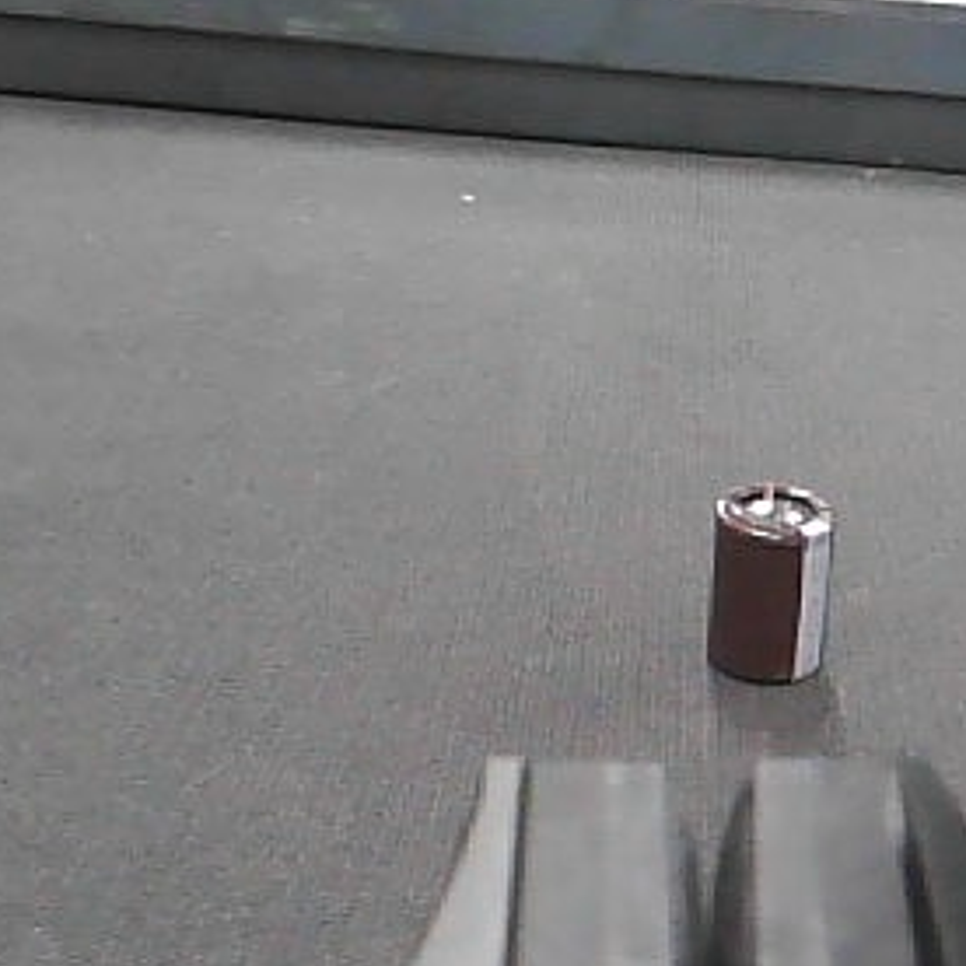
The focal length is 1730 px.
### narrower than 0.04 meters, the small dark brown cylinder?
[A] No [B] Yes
[B]

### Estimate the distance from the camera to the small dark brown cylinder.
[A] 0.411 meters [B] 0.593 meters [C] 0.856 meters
[A]

